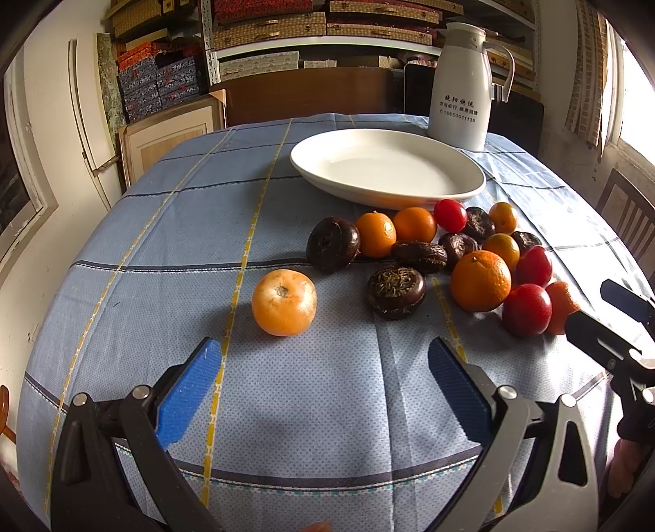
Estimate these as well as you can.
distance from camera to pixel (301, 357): 15 centimetres
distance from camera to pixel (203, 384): 9 centimetres
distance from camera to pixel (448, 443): 10 centimetres
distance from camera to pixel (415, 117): 60 centimetres
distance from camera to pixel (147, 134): 93 centimetres
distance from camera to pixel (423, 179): 31 centimetres
